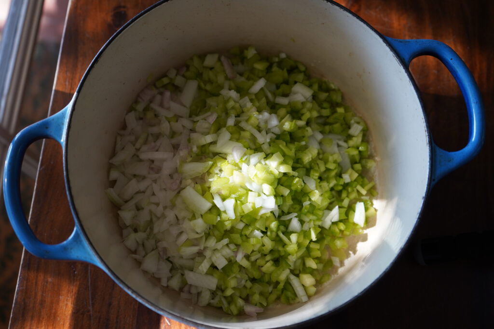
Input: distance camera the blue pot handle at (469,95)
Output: around 41.7 cm
